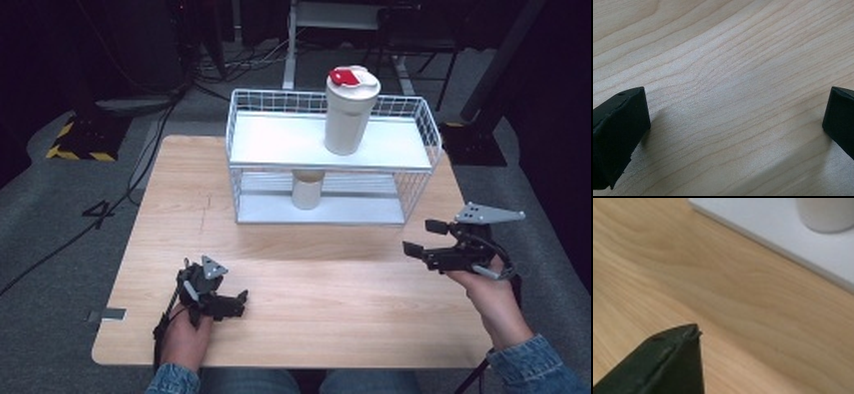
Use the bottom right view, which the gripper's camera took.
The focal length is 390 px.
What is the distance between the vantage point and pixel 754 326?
0.317 m

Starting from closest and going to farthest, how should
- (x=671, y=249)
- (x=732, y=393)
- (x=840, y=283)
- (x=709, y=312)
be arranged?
(x=732, y=393)
(x=840, y=283)
(x=709, y=312)
(x=671, y=249)

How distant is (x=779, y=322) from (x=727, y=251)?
4.41 inches

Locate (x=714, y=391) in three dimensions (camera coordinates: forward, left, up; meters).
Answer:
(0.287, 0.006, -0.068)

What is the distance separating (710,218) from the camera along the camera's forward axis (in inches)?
17.27

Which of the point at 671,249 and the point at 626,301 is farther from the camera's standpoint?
the point at 671,249

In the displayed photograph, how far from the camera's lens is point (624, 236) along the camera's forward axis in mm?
461

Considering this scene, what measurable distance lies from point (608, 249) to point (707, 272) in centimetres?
12.9

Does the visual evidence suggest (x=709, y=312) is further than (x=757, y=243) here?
No

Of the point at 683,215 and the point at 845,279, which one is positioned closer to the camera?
the point at 845,279

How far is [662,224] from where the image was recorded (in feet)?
1.501

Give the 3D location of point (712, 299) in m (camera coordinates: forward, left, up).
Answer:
(0.352, 0.008, -0.003)

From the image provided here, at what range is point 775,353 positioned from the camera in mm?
292

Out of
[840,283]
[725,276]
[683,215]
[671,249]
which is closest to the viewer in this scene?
[840,283]

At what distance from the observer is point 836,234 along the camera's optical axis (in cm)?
33.9

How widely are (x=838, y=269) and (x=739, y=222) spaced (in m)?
0.124

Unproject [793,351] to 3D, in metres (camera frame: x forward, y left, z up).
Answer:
(0.288, -0.052, -0.041)

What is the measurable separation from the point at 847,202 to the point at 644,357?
0.914 ft

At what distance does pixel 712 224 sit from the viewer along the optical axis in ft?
1.413

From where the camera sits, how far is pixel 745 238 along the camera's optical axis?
0.398 metres

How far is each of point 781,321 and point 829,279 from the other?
0.180 ft

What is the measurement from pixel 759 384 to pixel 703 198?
237 millimetres

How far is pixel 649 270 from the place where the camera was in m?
0.406
